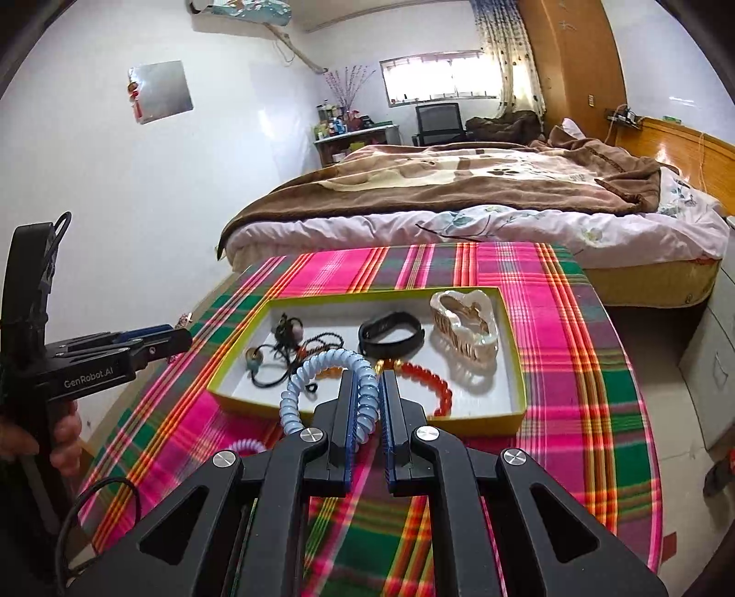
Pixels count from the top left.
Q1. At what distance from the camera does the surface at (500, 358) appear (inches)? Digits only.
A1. 9.3

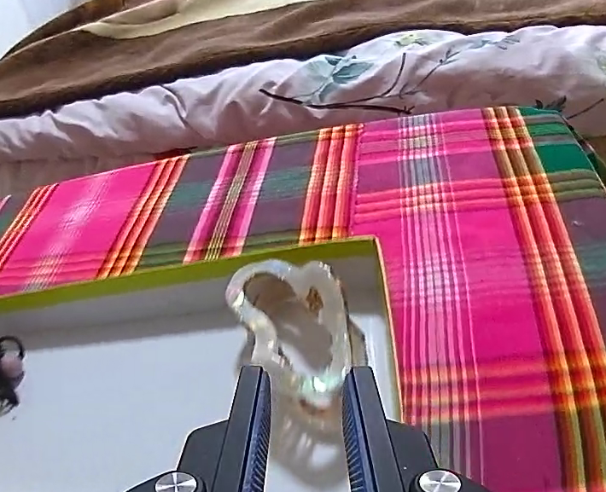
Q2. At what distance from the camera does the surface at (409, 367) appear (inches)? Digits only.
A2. 9.2

